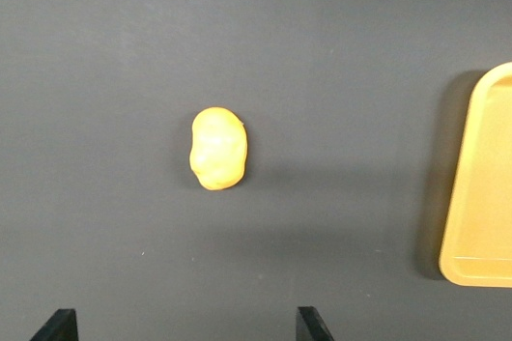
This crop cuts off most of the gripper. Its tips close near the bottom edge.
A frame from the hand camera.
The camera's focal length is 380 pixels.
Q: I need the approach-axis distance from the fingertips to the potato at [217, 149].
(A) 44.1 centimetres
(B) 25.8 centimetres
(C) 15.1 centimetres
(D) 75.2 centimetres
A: (B)
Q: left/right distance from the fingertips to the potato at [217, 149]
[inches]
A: Right: 0.7 inches
